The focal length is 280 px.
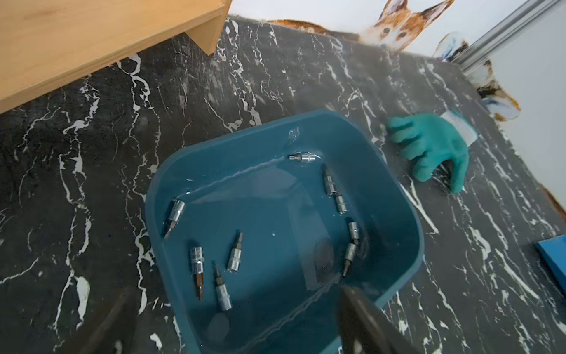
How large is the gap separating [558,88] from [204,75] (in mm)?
717

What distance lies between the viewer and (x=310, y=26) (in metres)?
0.497

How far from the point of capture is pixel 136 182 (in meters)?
0.241

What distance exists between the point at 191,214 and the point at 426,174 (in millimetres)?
334

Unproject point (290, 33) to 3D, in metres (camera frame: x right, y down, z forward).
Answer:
(0.011, -0.223, 0.445)

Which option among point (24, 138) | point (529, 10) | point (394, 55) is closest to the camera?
point (24, 138)

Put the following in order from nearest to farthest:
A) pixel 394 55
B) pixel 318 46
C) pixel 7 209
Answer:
pixel 7 209 < pixel 318 46 < pixel 394 55

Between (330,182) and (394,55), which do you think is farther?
(394,55)

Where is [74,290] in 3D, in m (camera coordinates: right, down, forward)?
(-0.155, 0.079, 0.192)

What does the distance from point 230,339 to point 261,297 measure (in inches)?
1.62

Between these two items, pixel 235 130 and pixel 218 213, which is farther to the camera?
pixel 235 130

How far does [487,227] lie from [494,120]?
11.50 inches

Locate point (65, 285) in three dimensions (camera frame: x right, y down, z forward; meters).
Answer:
(-0.161, 0.075, 0.190)

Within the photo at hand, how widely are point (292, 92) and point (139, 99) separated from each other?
20.8 cm

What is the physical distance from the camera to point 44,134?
215 mm

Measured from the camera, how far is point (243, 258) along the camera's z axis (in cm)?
26.3

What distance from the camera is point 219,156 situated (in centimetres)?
24.2

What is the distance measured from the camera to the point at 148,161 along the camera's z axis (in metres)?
0.253

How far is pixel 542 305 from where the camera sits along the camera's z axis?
0.453 meters

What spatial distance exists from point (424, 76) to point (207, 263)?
56.1cm

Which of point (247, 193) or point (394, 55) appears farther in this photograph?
point (394, 55)

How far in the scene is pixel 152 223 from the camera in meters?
0.174

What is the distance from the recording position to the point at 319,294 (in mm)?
288
